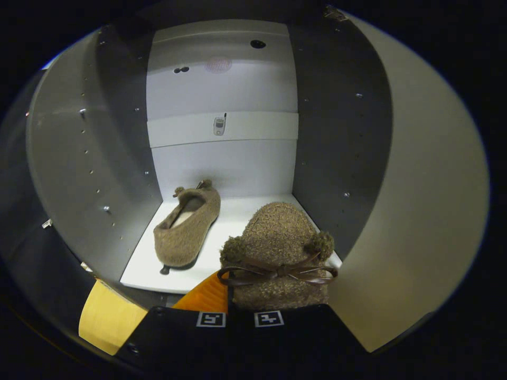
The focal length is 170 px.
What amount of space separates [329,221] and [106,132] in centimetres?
39.1

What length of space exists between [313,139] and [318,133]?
2.4cm

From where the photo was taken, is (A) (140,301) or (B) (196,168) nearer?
(A) (140,301)

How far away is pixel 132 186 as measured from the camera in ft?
0.882

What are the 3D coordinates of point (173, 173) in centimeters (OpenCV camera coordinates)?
(-19.2, -4.8, 38.4)

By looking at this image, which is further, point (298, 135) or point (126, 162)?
point (298, 135)

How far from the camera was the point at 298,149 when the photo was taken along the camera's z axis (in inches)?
15.18

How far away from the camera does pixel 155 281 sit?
193mm

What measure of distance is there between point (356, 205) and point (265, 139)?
0.261 metres

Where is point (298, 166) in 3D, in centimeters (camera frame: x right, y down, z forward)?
(10.7, -6.3, 39.4)

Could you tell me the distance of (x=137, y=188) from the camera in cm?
28.7

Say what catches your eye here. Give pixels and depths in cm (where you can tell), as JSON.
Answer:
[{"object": "dark side walls", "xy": [342, 137], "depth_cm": 21.3}, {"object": "dark ribbon bow", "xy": [276, 273]}, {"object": "open shoe cabinet", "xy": [221, 158], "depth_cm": 38.6}, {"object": "white shelf", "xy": [147, 269], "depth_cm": 21.1}]

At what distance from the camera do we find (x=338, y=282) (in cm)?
21.0

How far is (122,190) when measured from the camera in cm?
23.4

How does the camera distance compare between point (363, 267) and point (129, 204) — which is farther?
point (129, 204)

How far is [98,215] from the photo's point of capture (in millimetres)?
161

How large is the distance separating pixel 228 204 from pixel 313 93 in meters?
0.335

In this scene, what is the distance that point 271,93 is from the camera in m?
0.328
